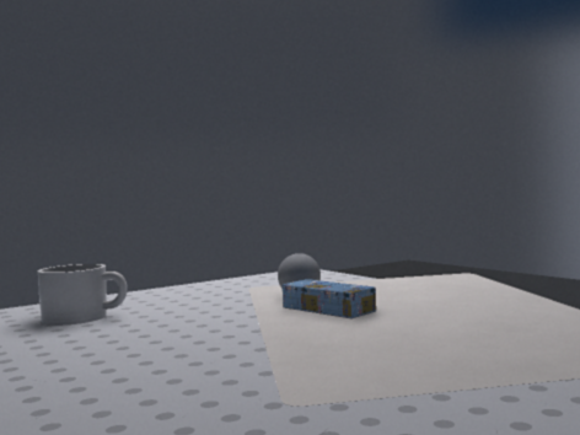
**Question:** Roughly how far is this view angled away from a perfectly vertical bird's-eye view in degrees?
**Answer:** 87

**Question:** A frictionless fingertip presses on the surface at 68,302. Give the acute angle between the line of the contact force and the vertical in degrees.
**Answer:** 88

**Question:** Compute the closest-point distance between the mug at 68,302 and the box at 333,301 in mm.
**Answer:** 180

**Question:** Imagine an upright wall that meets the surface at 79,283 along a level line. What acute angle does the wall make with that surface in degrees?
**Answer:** 0

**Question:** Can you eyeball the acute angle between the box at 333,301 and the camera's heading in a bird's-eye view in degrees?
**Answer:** 44

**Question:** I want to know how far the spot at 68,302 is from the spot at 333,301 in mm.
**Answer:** 295

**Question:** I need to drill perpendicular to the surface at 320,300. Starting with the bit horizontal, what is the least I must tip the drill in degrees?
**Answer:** 0

